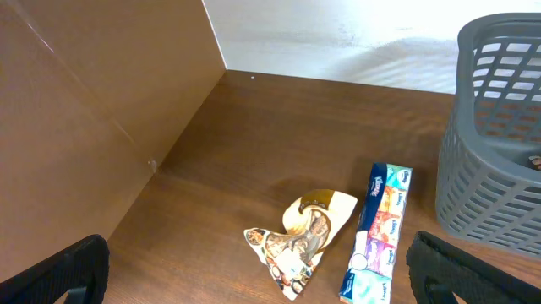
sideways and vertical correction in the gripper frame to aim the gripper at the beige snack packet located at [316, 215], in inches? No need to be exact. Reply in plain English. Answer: You'd move 3 inches right and 10 inches down.
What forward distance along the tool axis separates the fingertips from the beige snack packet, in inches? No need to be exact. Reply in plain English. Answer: Roughly 13 inches.
